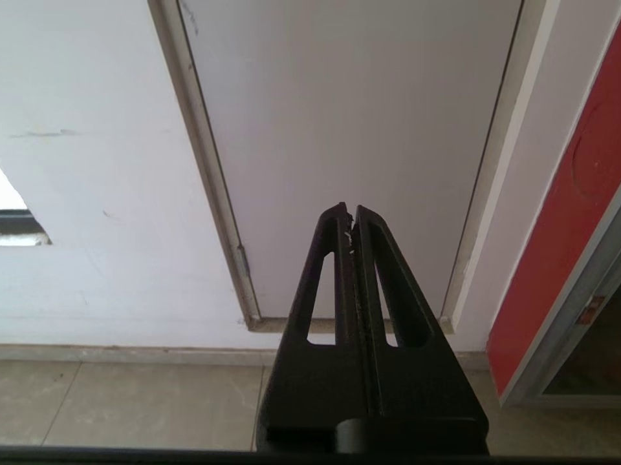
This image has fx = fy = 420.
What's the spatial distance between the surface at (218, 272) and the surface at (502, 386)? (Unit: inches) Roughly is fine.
29 in

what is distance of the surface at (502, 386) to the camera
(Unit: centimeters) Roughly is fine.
102 cm

